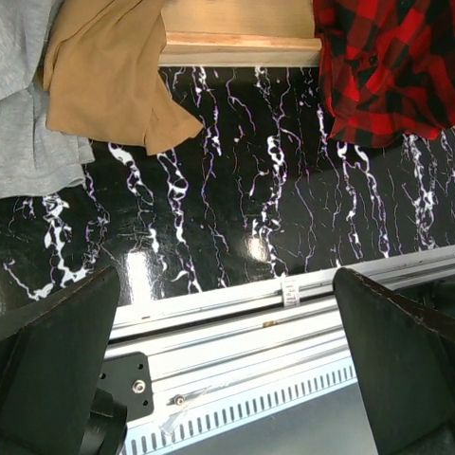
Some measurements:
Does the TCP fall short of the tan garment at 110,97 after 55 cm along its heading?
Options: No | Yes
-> No
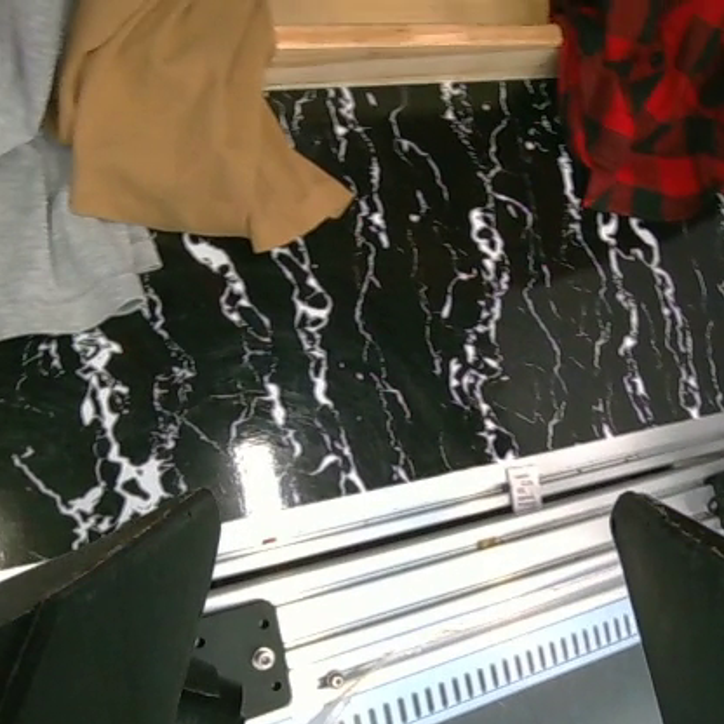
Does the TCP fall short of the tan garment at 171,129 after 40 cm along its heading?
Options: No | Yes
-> No
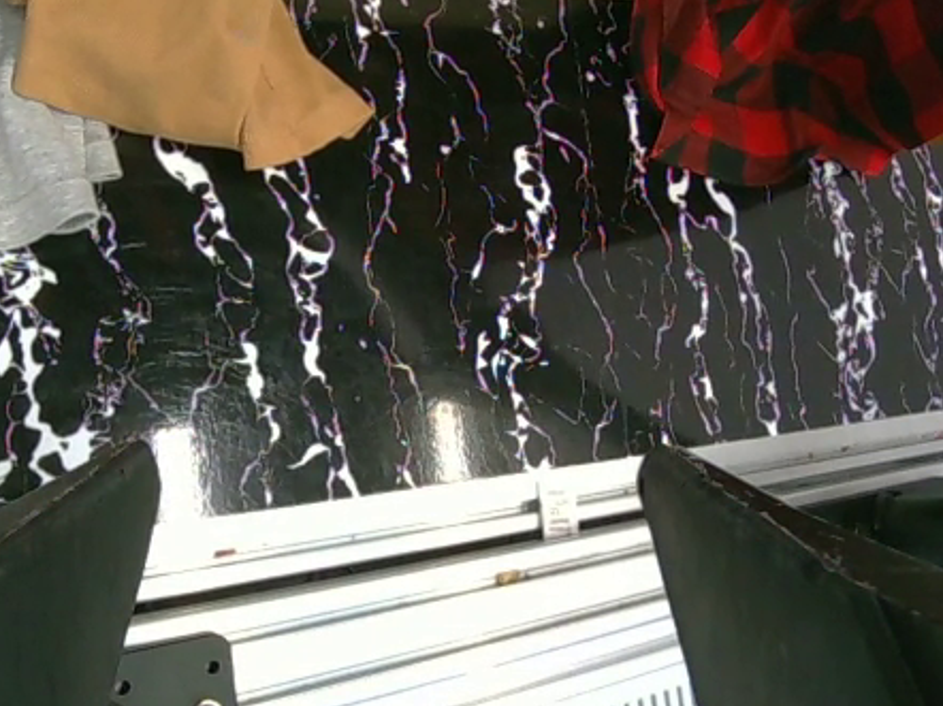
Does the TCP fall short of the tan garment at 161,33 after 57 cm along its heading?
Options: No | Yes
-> No
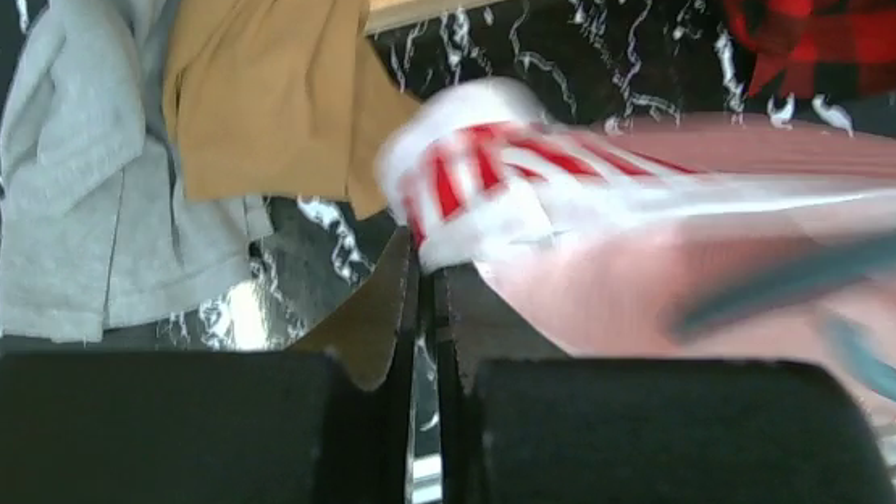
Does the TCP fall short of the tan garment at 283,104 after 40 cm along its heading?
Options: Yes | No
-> No
